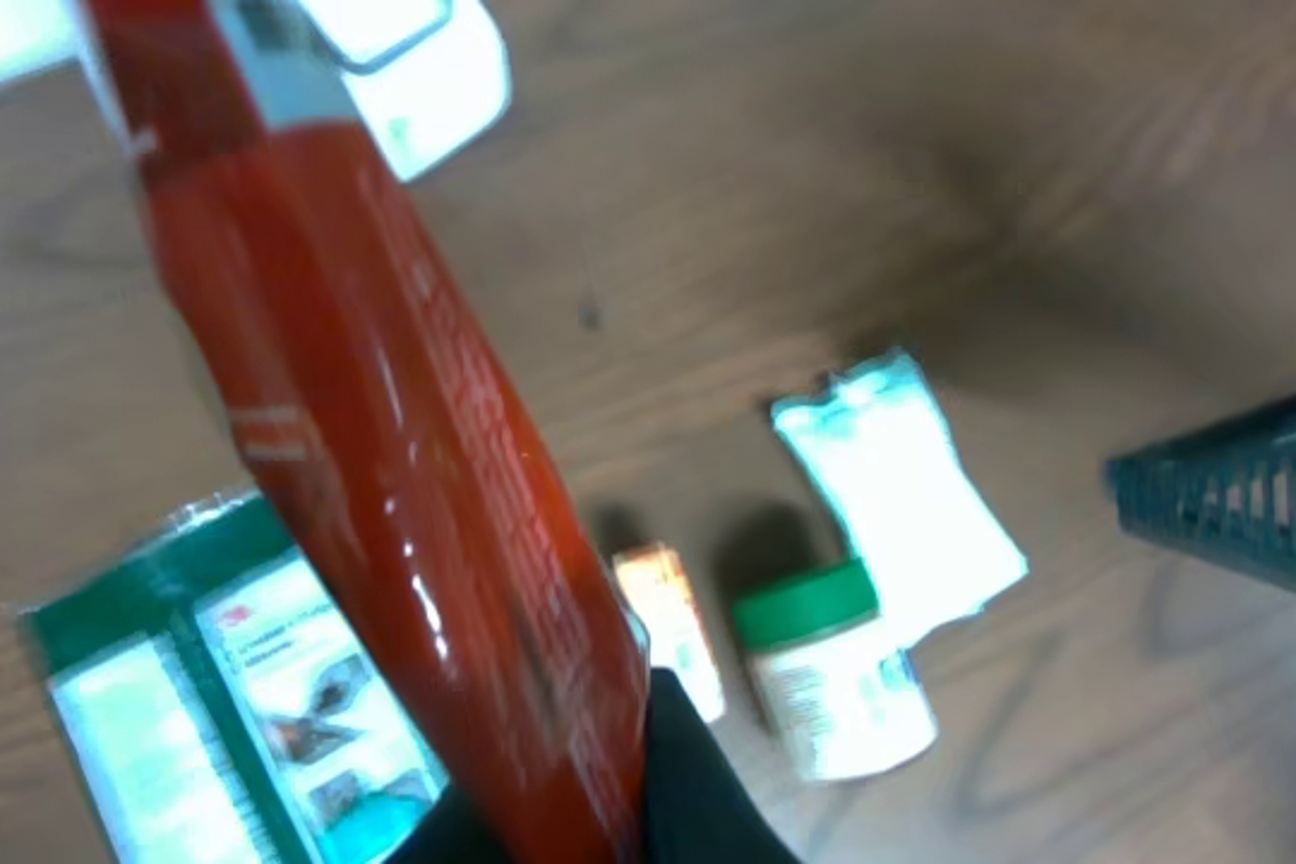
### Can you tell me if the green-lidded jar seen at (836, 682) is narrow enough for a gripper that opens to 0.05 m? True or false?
False

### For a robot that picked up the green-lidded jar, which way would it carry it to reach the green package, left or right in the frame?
Left

